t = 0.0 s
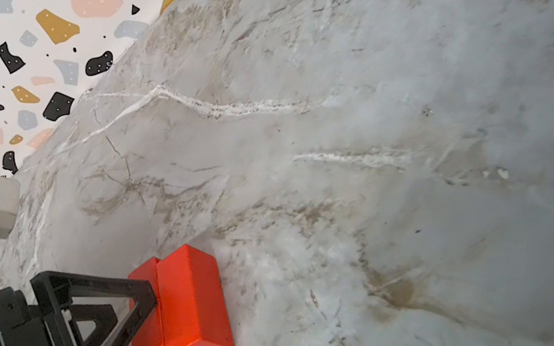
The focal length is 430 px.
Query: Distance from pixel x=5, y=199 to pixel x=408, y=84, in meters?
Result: 0.239
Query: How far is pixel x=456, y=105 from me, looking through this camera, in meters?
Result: 0.242
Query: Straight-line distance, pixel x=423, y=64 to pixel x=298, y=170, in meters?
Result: 0.084
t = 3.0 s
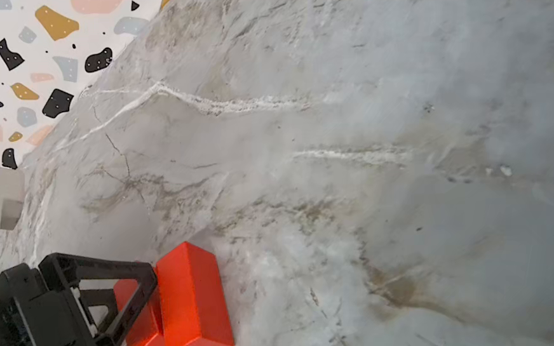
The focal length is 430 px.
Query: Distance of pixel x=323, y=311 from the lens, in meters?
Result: 0.233
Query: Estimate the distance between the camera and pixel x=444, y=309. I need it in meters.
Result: 0.206
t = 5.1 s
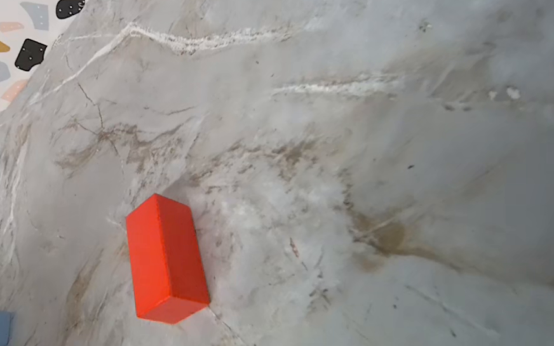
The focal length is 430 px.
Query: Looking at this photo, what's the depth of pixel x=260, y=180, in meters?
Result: 0.237
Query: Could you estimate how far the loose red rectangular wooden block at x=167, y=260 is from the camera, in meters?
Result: 0.218
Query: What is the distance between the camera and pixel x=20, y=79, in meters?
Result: 0.561
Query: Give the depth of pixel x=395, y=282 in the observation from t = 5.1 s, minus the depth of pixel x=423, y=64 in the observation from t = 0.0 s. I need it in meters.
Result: -0.077
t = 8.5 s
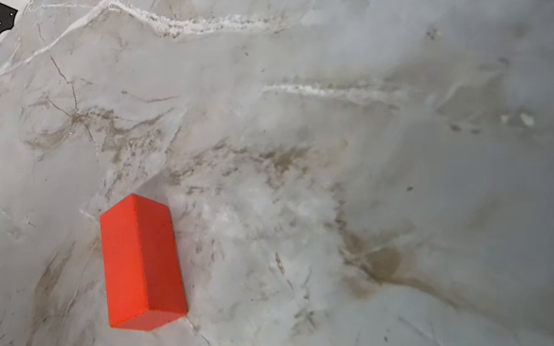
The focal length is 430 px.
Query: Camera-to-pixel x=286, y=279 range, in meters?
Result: 0.195
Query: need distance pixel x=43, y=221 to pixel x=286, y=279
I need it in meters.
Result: 0.220
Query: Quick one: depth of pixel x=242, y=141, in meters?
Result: 0.228
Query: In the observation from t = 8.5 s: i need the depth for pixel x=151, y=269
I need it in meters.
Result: 0.203
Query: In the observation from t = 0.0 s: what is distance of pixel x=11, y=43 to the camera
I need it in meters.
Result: 0.495
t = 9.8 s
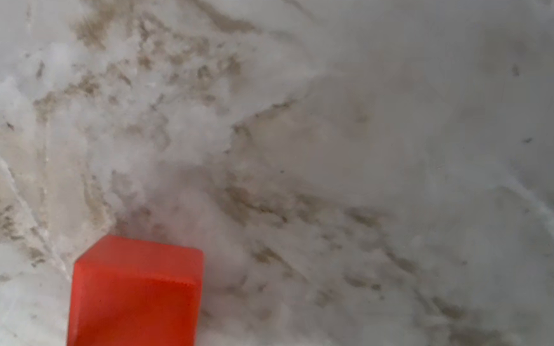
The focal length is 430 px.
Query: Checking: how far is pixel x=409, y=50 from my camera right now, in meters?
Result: 0.127
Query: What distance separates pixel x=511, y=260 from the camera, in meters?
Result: 0.134
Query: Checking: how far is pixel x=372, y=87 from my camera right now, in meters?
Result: 0.126
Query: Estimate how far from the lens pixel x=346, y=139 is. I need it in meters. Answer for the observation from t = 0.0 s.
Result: 0.270
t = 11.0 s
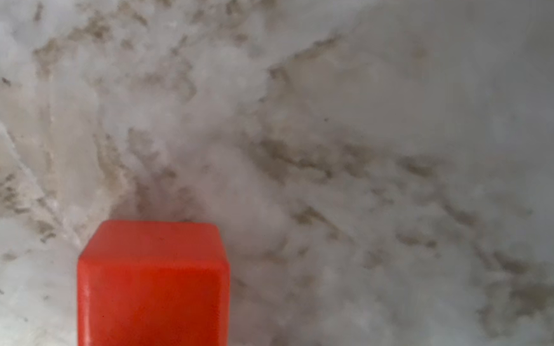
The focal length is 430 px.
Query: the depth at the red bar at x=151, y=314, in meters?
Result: 0.077
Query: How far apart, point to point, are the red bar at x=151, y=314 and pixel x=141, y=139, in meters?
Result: 0.043
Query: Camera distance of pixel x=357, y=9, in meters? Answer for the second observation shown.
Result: 0.302
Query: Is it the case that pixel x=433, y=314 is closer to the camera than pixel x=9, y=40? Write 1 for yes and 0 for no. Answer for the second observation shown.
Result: 1
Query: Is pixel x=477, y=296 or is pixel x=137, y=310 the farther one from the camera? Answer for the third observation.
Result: pixel x=137, y=310
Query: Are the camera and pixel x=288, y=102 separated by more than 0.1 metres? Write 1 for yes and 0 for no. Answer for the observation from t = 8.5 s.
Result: 1
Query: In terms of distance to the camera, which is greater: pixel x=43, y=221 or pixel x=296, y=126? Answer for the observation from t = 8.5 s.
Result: pixel x=43, y=221
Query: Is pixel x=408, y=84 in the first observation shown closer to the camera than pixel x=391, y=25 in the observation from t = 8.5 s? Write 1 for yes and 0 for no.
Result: 0
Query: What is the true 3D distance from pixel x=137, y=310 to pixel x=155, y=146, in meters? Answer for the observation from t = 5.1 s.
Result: 0.121
